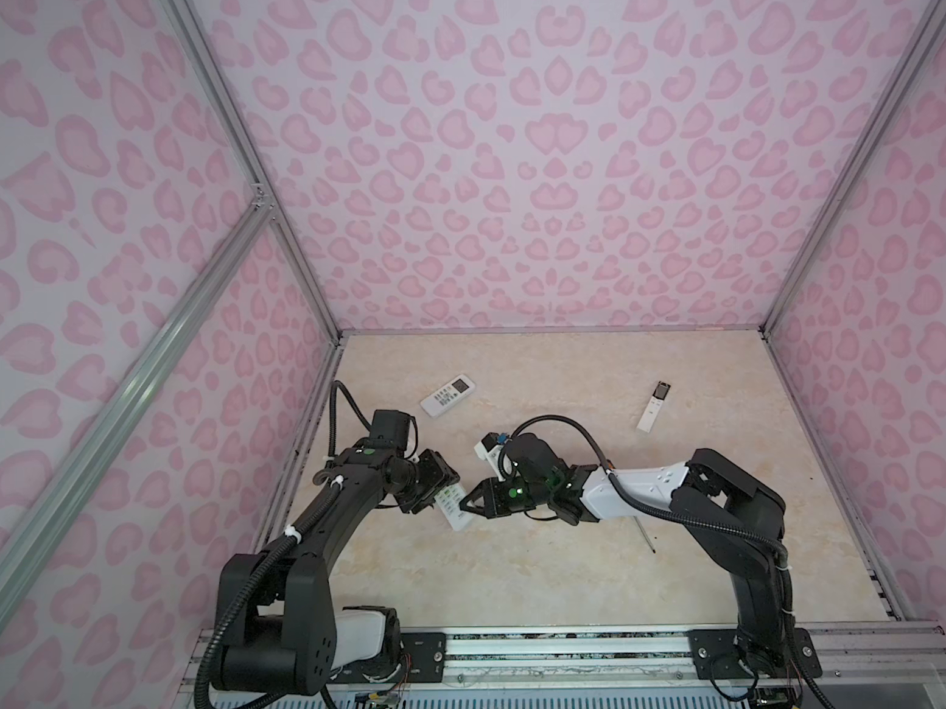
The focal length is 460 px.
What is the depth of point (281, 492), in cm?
97.6
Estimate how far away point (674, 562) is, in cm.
85.0
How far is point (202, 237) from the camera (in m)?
0.788
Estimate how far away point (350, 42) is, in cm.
76.9
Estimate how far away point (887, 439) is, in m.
0.898
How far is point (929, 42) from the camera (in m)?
0.745
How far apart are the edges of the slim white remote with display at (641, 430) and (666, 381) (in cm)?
14.5
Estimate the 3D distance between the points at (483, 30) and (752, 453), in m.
0.974
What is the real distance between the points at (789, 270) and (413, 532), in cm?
106.6
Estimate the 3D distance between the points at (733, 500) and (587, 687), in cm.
41.9
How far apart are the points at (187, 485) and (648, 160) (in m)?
1.036
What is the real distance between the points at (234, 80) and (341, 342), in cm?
60.9
